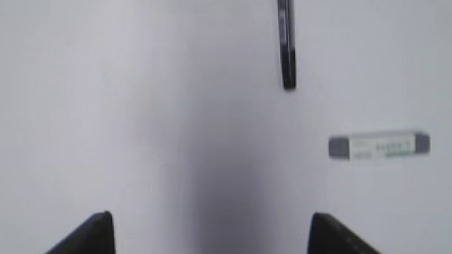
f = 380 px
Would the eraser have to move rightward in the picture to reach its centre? no
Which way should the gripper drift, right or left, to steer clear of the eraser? left
